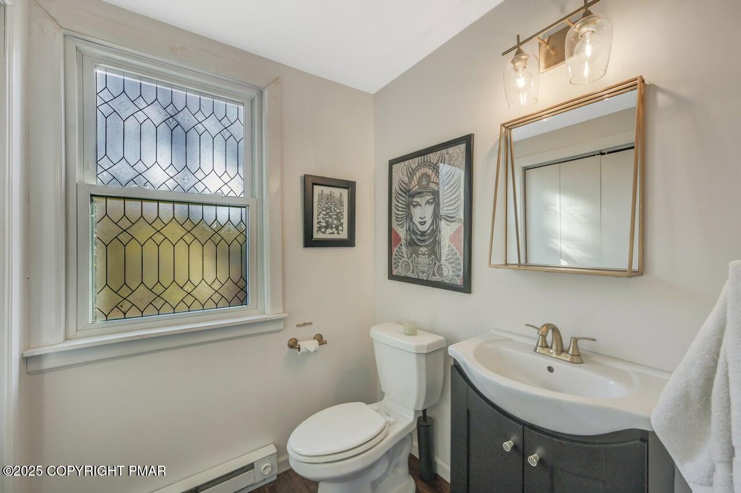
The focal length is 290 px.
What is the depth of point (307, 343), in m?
1.719
